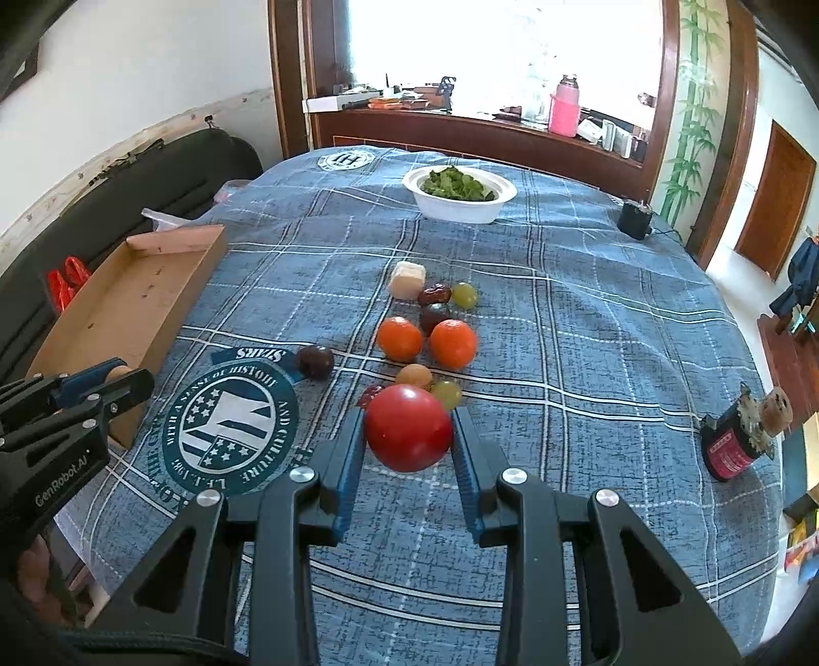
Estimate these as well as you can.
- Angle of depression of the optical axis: 46°
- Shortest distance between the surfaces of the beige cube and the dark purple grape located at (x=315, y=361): 87 mm
